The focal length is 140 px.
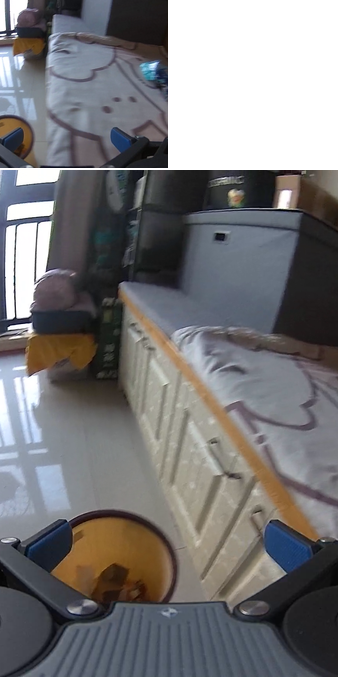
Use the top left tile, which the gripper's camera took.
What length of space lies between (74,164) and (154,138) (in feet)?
0.53

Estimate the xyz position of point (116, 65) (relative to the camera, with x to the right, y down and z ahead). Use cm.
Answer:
(10.7, -6.0, 43.8)

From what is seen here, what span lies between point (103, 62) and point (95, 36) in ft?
0.67

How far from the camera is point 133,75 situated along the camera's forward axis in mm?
404

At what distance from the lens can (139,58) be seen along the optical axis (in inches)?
20.59

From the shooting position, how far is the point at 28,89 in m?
1.09

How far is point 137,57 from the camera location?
21.00 inches

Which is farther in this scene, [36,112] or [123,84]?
[36,112]

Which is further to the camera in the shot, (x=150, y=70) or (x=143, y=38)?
(x=143, y=38)

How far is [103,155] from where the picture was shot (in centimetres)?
18.8

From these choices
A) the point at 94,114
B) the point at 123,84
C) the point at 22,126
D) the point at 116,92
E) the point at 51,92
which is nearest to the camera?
the point at 94,114

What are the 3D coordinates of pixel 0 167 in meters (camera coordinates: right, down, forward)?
(-0.037, 0.037, 0.046)

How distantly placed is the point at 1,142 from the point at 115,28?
0.62m

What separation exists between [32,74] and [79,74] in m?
1.03

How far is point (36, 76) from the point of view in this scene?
1.25 m

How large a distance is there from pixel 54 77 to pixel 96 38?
0.33 m

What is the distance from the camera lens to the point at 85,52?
0.47 m

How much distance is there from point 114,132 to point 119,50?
1.612 feet

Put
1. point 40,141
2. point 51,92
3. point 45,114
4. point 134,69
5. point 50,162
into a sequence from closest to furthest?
point 50,162 < point 51,92 < point 134,69 < point 40,141 < point 45,114

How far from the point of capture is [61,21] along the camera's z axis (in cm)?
91.4

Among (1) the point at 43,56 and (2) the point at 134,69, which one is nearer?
(2) the point at 134,69

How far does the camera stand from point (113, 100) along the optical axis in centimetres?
29.7

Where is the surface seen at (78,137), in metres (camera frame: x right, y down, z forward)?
(-0.007, 0.085, 0.207)
